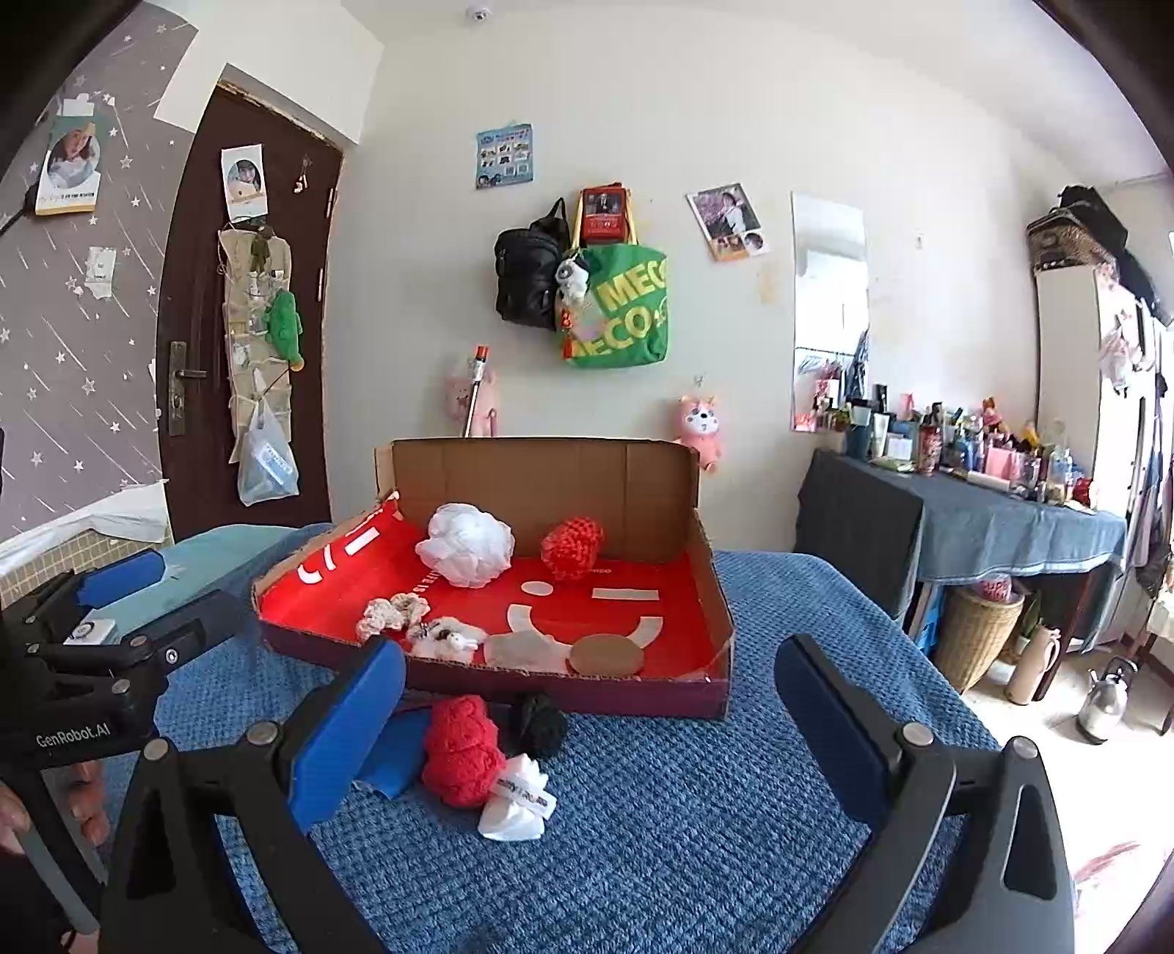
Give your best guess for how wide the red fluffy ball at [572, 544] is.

0.069 metres

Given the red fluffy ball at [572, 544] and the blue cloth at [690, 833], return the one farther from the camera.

the red fluffy ball

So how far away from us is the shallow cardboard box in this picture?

0.483 metres

